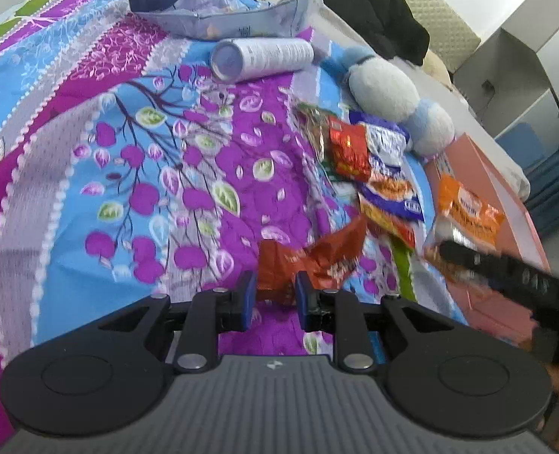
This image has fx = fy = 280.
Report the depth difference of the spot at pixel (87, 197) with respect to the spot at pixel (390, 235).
-0.166 meters
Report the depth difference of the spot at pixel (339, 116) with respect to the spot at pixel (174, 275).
0.236 meters
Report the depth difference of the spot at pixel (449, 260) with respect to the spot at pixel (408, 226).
-0.138 meters
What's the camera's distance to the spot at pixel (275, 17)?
0.303 meters
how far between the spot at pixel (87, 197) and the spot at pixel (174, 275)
0.077 meters
